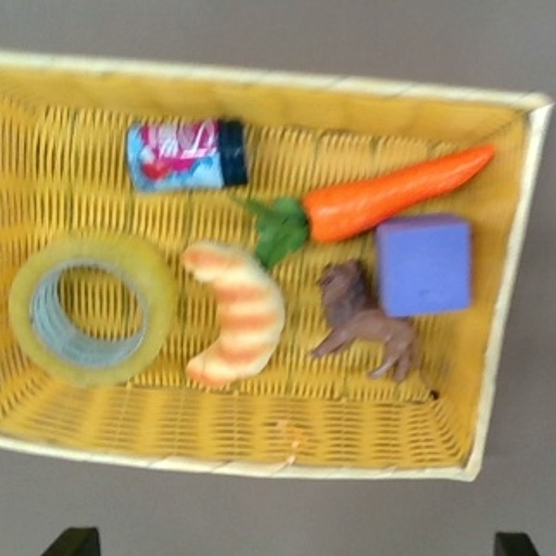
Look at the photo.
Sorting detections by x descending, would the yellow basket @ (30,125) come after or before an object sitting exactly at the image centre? after
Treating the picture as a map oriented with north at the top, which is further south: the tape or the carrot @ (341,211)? the tape
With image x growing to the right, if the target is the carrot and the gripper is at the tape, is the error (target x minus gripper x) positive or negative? positive
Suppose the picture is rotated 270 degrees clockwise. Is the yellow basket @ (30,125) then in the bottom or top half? bottom
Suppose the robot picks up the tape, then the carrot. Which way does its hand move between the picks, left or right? right
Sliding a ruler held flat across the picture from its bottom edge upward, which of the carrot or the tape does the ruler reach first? the tape
